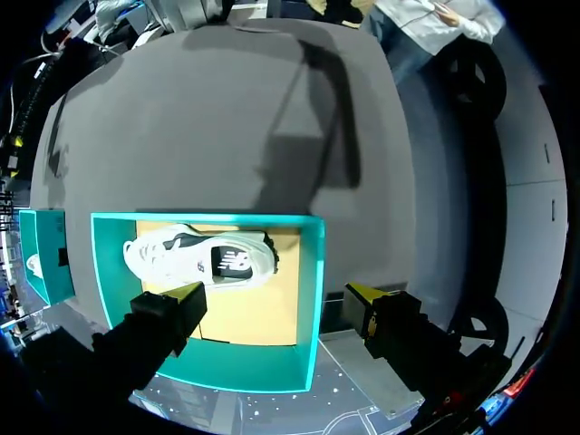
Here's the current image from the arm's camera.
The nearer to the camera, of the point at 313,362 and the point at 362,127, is the point at 313,362.
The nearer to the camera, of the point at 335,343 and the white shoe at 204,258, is the white shoe at 204,258.
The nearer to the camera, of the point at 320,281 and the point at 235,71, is the point at 320,281.
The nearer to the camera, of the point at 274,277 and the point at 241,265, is the point at 241,265.
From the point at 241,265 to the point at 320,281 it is 13.8 cm.
